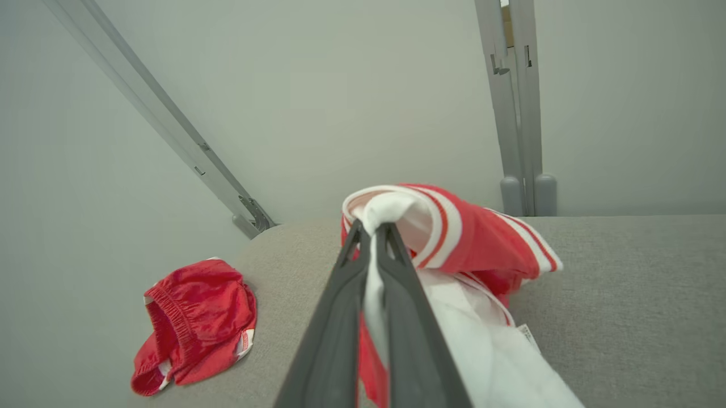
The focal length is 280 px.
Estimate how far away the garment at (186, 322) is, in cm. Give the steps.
Physical span ≈ 15.1 cm
Edges: (170, 274), (205, 378)
Span in the image = √((205 - 170)² + (378 - 274)²) = 110 px
Depth = focal length × physical span / span in the image = 280 × 15.1 / 110 = 38.4 cm
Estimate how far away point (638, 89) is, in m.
0.418
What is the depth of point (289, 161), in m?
0.884
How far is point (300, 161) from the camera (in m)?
0.866
